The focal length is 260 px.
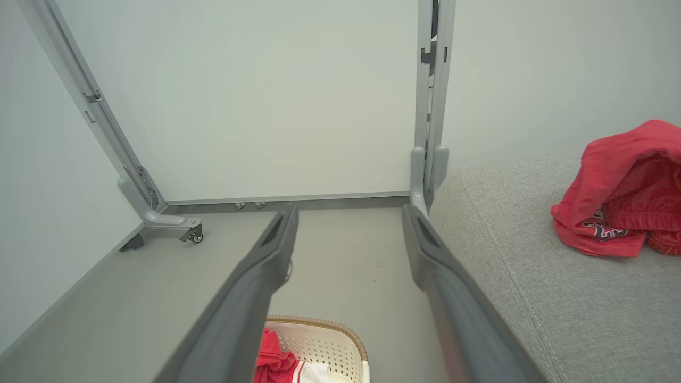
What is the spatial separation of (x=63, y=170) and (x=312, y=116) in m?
0.713

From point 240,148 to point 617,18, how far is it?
41.91 inches

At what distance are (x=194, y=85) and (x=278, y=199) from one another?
442mm

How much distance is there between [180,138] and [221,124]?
0.172 meters

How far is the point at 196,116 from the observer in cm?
81.8

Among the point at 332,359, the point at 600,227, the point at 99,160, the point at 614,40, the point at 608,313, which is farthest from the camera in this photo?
the point at 99,160

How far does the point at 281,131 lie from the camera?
2.687 feet

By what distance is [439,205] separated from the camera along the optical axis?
19.77 inches

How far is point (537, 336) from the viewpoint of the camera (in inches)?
9.16

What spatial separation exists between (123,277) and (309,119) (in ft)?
2.689

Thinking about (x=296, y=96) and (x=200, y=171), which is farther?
(x=200, y=171)

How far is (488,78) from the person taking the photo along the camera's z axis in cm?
66.8

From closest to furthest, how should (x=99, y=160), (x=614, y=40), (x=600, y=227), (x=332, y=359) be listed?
(x=600, y=227)
(x=332, y=359)
(x=614, y=40)
(x=99, y=160)

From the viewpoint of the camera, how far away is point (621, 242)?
240mm

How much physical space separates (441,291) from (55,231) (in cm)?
98.9

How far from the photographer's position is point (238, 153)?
2.890ft

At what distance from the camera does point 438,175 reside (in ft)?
2.725

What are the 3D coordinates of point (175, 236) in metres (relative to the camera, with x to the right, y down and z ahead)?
(-0.635, 0.102, 0.973)

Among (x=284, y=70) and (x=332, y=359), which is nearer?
(x=332, y=359)

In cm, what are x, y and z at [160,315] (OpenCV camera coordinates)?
(-51.2, 29.7, 71.0)

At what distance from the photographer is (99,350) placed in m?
0.638

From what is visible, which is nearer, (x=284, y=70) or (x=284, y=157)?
(x=284, y=70)

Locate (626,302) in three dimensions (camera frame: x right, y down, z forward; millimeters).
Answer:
(250, 82, 213)
